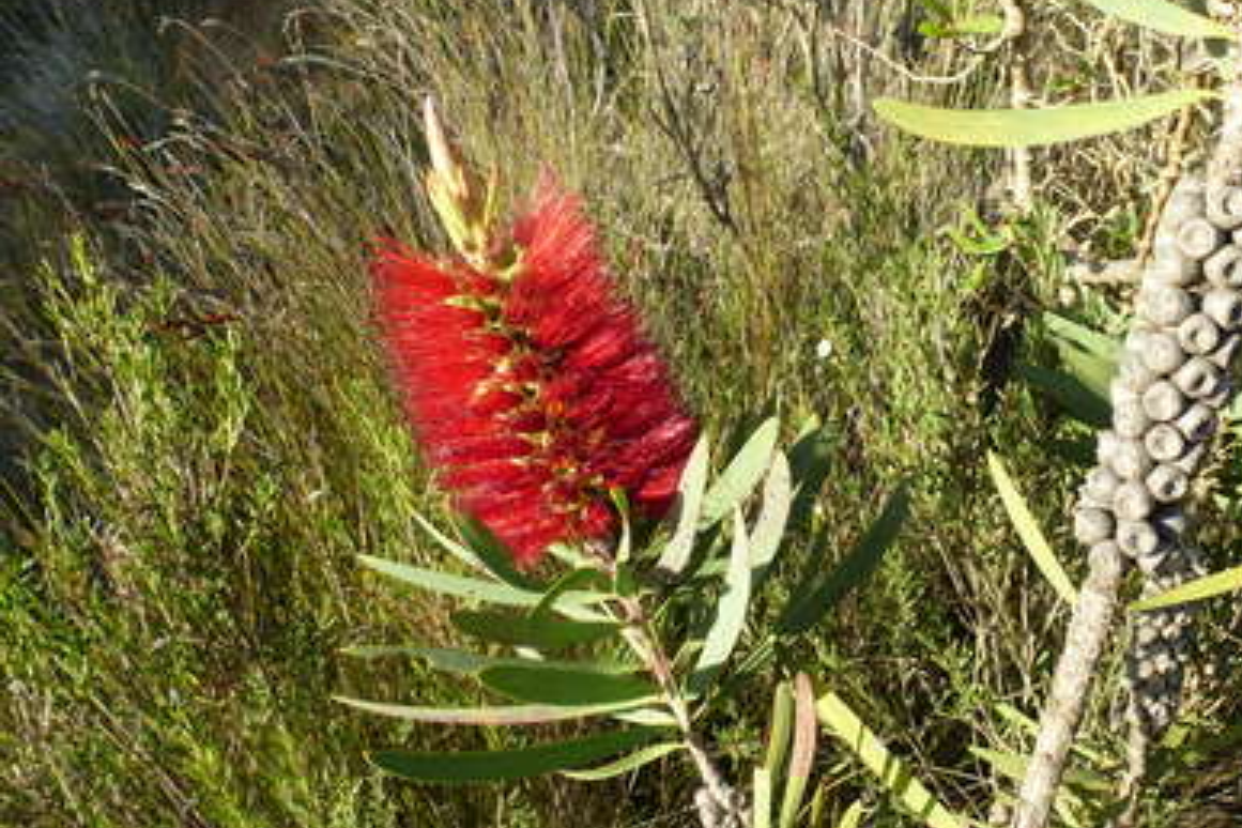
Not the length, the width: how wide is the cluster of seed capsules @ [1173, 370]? 1.9 centimeters
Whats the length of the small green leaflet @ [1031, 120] 5.8 centimeters
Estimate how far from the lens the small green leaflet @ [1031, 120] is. 31.7 centimeters
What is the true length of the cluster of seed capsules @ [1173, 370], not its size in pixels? 6.6 centimeters
